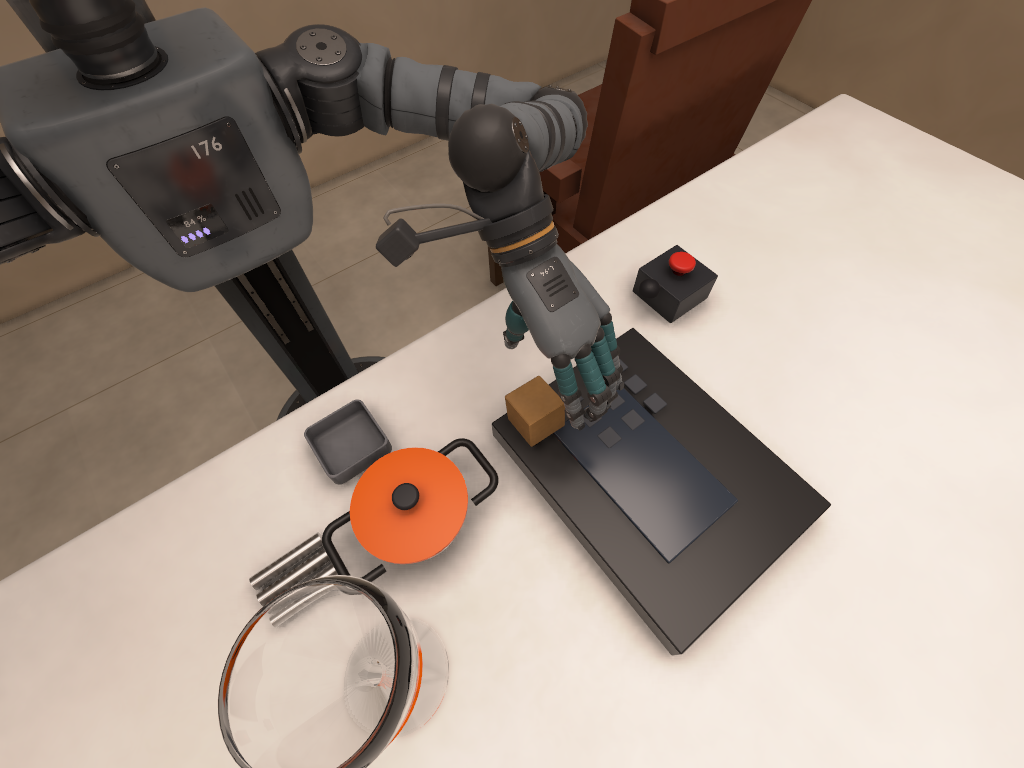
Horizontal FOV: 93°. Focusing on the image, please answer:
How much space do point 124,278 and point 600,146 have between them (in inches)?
72.30

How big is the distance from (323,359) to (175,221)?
0.551 m

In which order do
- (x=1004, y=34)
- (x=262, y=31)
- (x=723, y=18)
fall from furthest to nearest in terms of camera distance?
(x=1004, y=34), (x=262, y=31), (x=723, y=18)

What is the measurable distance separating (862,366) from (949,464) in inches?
5.99

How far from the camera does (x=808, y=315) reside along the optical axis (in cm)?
71.1

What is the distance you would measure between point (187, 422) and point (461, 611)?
136.3cm

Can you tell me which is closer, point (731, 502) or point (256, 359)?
point (731, 502)

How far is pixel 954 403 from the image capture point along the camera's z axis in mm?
633

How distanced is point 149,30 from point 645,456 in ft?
2.277

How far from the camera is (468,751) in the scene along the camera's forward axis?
45.3 centimetres

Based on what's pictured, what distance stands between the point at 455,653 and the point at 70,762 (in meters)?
0.367

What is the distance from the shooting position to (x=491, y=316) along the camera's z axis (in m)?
0.719

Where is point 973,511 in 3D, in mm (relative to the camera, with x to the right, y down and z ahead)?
(534, 148, 560)

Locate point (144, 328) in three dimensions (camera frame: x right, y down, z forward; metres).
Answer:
(-1.275, -0.193, 1.680)

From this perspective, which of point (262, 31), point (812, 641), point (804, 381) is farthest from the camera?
point (262, 31)

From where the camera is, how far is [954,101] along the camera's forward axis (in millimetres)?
1890

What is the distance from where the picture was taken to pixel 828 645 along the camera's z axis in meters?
0.493

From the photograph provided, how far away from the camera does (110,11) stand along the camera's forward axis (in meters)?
0.409

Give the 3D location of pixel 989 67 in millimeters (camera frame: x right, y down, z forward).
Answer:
(1741, -1154, 1765)

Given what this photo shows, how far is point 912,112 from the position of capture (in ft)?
6.600

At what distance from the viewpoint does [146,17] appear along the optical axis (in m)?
0.525

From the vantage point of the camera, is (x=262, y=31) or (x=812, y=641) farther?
(x=262, y=31)
